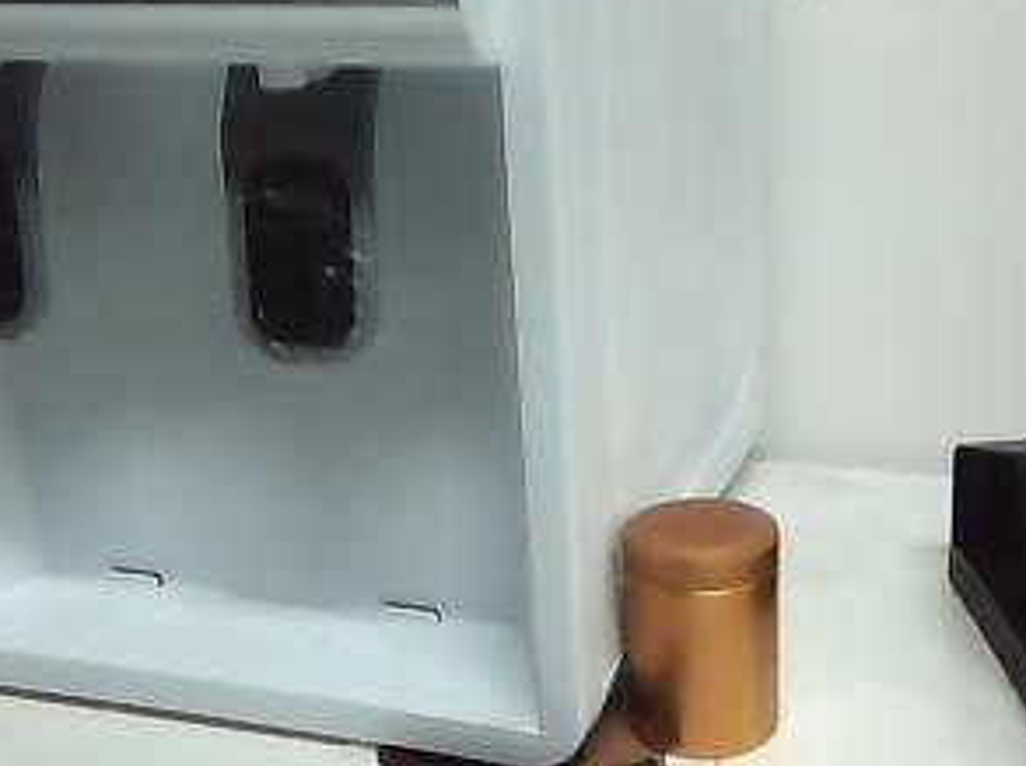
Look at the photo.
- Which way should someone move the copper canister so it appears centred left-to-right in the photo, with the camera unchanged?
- Left.
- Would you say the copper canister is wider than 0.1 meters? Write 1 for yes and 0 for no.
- 0
